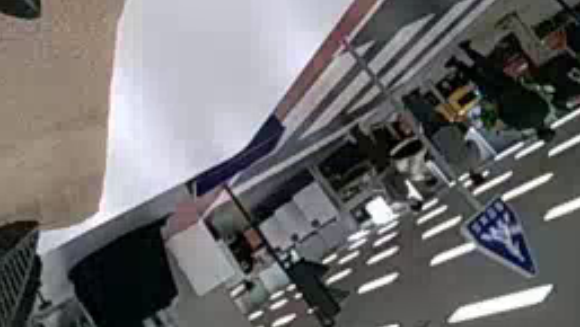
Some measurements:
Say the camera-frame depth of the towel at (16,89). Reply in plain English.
The towel at (16,89) lies at roughly 12.4 in from the camera.

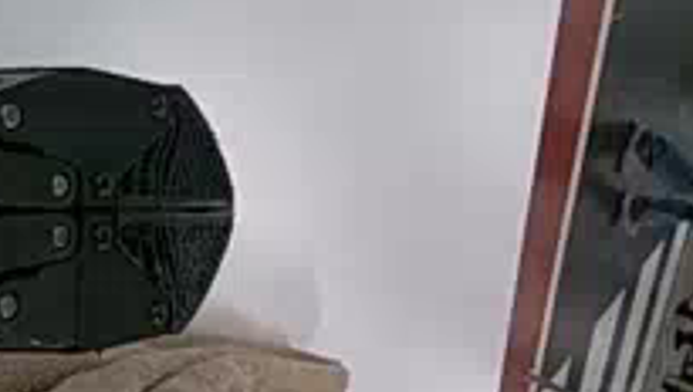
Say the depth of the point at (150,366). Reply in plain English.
The point at (150,366) lies at roughly 11.0 in from the camera.

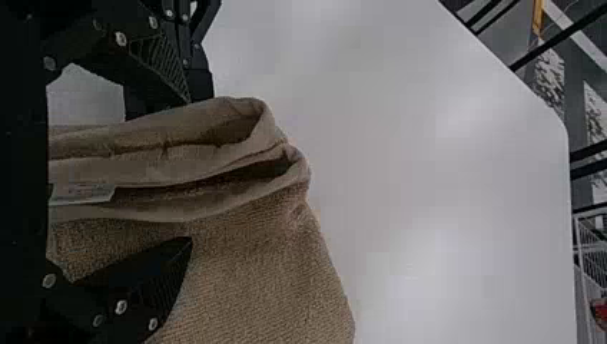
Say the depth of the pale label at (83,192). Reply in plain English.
The pale label at (83,192) lies at roughly 7.0 in from the camera.

